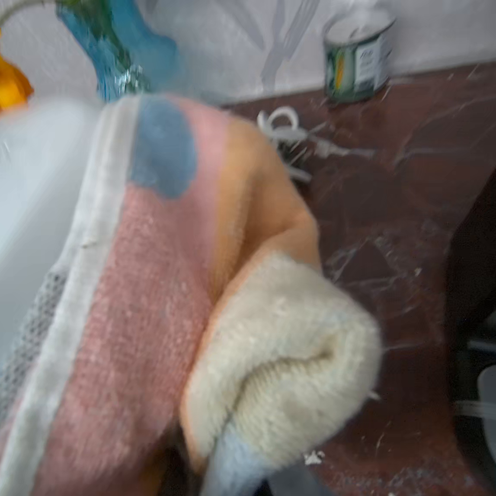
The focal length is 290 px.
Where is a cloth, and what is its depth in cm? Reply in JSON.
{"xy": [205, 336], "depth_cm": 7.1}
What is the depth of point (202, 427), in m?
0.064
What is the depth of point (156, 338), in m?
0.067
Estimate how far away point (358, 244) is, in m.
0.280
